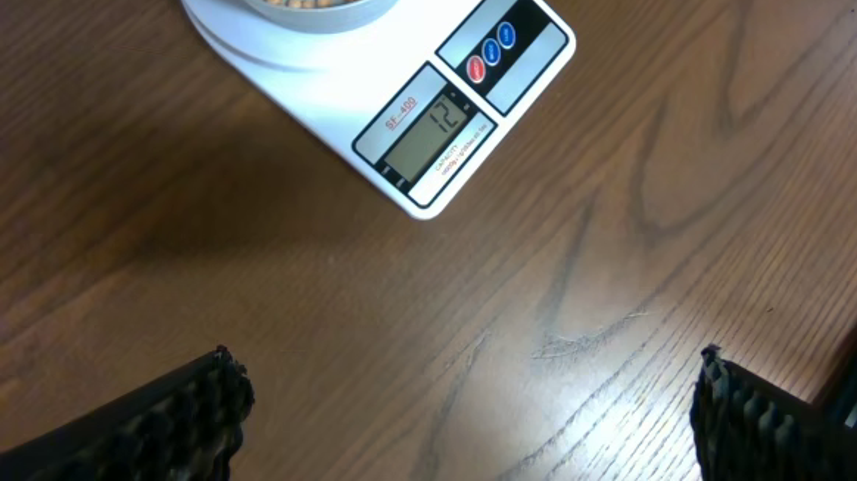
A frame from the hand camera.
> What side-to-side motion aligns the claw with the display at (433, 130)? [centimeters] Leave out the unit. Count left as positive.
2.3
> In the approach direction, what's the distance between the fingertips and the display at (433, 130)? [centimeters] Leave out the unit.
19.7
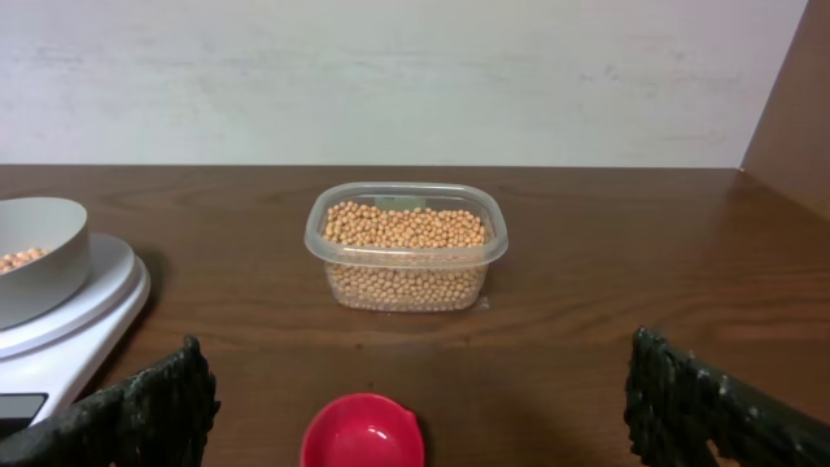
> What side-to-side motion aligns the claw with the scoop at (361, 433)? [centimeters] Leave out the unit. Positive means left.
2.9
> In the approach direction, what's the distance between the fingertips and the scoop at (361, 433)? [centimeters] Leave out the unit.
9.8
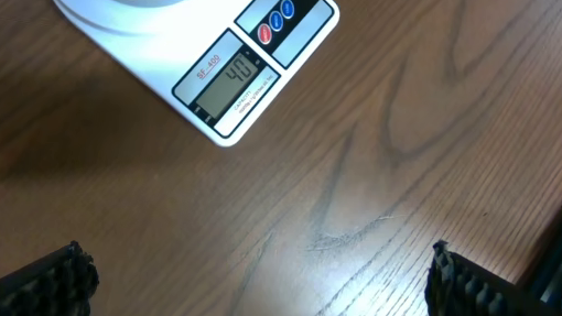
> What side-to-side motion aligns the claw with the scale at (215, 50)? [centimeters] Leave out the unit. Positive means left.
3.6
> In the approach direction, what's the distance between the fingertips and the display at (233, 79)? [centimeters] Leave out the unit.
19.7
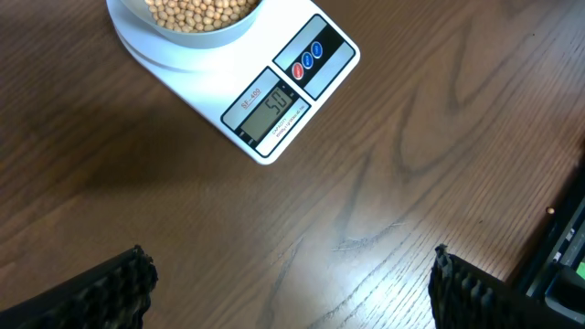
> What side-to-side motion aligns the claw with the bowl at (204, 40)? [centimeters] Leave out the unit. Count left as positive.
6.8
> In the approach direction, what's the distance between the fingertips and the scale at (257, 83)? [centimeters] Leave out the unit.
20.5
